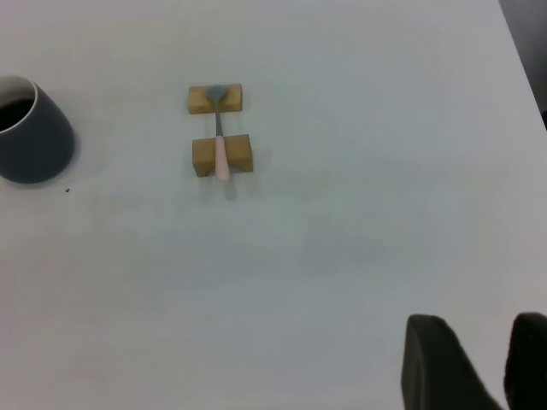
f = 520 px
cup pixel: [32, 141]
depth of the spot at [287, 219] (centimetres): 54
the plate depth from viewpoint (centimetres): Not in this picture
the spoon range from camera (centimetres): 55
